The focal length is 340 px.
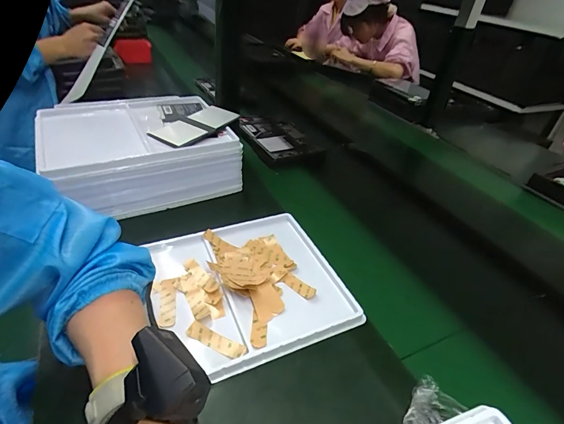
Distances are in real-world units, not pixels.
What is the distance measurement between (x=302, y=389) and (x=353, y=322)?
0.353 ft

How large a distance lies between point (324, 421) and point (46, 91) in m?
1.15

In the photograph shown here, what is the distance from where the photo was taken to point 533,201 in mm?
858

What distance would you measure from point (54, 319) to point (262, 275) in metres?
0.26

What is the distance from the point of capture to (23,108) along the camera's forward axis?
100.8 centimetres

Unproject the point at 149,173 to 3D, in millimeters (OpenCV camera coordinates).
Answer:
(-231, -67, 591)

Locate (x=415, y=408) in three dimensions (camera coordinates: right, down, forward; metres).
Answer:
(0.143, 0.211, 0.362)

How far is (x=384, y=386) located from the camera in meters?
0.39

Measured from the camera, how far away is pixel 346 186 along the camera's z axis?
0.91 metres

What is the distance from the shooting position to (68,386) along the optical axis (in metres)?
0.40

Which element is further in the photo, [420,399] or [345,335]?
[345,335]

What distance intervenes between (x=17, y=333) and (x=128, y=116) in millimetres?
429

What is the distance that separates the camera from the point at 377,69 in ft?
4.53

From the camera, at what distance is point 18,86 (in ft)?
3.06

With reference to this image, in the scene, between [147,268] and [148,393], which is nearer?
[148,393]

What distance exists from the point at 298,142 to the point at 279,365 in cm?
59.8

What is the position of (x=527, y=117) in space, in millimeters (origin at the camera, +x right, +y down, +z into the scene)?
(1552, -595, 2134)

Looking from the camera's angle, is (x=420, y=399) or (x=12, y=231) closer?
(x=12, y=231)

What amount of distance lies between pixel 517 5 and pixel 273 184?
190.2 cm

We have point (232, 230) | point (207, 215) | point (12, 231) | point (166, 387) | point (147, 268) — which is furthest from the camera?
point (207, 215)

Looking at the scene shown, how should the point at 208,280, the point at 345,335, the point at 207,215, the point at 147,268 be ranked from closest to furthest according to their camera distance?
1. the point at 147,268
2. the point at 345,335
3. the point at 208,280
4. the point at 207,215

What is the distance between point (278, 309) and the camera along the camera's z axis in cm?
45.1

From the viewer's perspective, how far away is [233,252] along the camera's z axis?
0.52m
